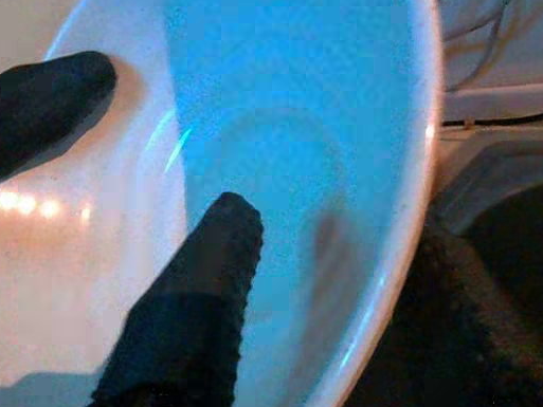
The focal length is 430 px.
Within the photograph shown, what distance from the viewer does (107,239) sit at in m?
0.174

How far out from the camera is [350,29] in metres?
0.100

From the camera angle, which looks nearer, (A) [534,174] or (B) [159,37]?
(B) [159,37]

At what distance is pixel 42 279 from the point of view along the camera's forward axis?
0.550 feet

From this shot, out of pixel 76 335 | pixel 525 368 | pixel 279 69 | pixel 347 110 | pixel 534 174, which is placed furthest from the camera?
pixel 534 174

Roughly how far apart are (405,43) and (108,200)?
0.464ft

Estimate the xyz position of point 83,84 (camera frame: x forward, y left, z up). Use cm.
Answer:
(16.1, 7.2, 4.6)

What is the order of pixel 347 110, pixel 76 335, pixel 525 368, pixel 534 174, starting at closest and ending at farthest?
1. pixel 525 368
2. pixel 347 110
3. pixel 76 335
4. pixel 534 174

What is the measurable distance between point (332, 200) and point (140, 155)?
9.3cm

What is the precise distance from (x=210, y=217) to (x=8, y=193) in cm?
12.3

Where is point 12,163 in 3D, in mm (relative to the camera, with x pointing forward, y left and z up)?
(165, 100, 16)

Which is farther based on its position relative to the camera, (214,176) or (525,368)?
(214,176)

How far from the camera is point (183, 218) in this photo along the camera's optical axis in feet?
0.553

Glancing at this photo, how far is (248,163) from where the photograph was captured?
5.96 inches

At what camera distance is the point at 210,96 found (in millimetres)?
163

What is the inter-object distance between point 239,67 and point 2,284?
0.391ft

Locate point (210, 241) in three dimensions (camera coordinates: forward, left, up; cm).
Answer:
(7.8, 1.1, -0.7)

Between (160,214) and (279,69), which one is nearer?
(279,69)

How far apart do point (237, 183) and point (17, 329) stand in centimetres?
9.4

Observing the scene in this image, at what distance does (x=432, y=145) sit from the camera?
0.201ft

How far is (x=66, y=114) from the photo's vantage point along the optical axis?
16.3 cm

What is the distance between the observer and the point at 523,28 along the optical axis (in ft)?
1.223

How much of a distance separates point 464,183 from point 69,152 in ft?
0.981
